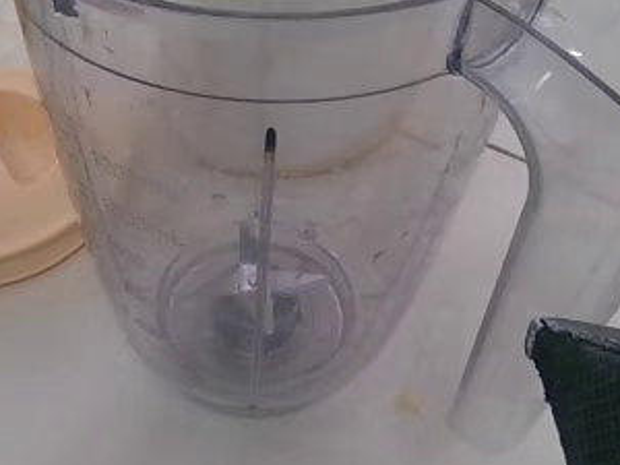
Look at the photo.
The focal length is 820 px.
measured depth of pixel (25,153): 337 mm
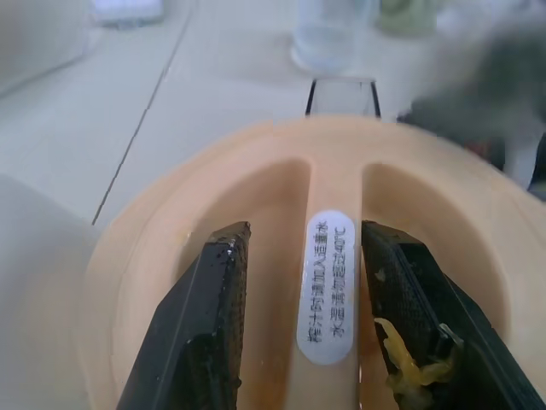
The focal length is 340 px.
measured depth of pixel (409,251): 78 mm
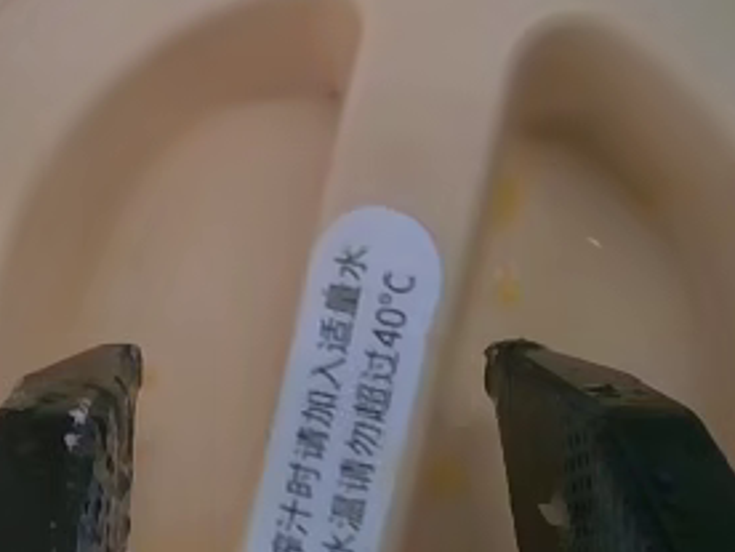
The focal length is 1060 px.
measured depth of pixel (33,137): 115 mm
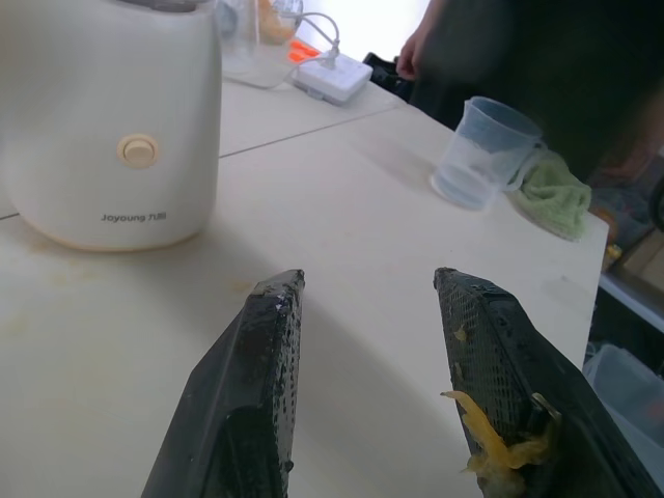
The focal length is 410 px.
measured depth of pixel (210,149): 281 mm
